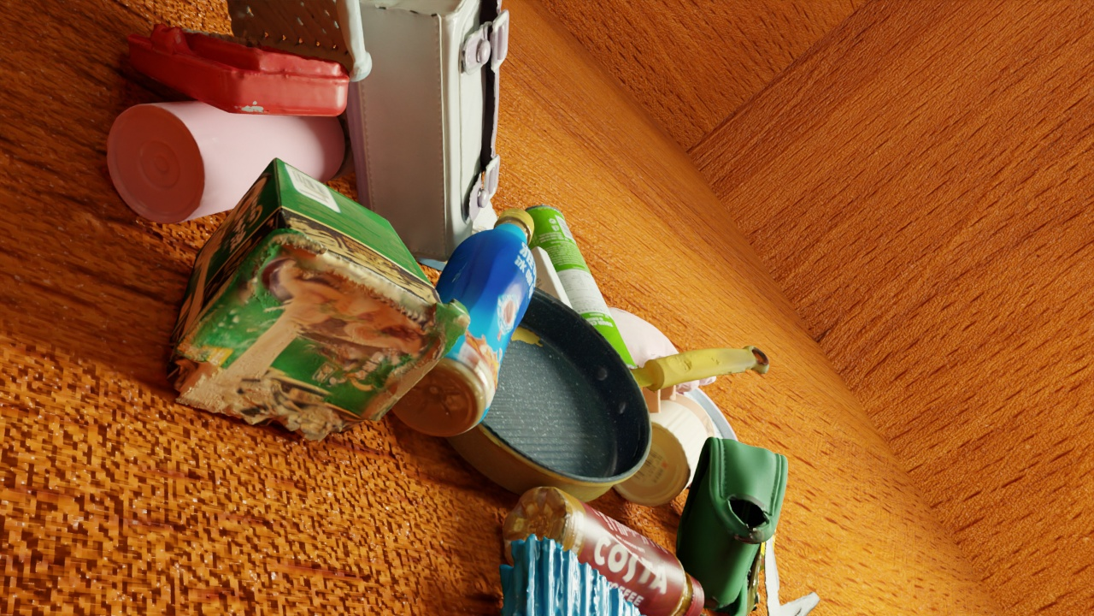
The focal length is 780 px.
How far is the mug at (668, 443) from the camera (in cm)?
72.6
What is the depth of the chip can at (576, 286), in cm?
80.0
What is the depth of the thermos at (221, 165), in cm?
51.2
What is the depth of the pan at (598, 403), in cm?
64.0
